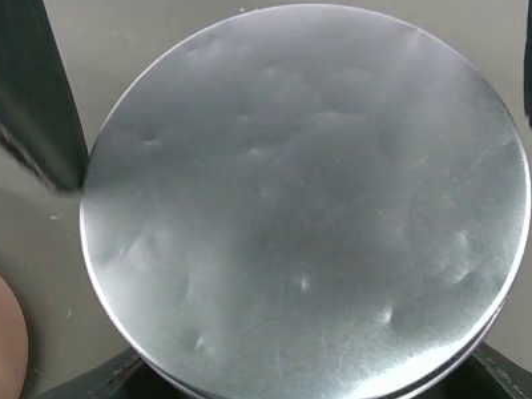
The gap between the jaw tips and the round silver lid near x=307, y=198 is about 3 in.
